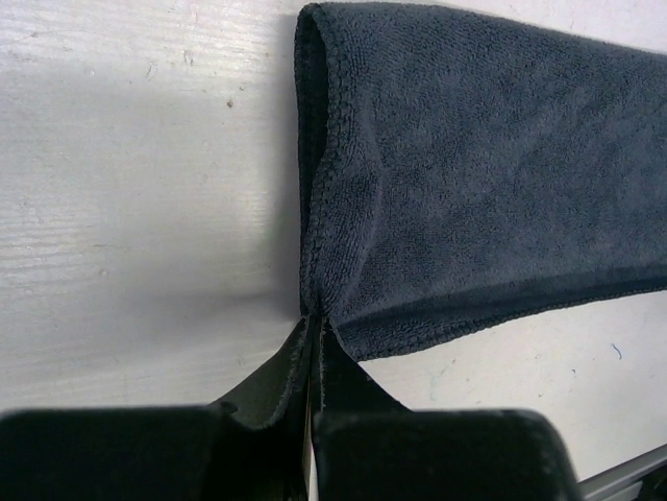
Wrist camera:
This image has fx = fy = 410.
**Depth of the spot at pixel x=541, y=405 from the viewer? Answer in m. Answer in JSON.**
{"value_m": 0.28}

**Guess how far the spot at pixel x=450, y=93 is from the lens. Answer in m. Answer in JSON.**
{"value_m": 0.16}

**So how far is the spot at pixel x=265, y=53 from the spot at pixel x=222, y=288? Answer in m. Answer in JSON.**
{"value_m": 0.09}

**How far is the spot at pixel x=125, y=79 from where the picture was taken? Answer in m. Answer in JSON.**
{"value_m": 0.12}

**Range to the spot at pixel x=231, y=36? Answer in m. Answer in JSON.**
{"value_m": 0.13}

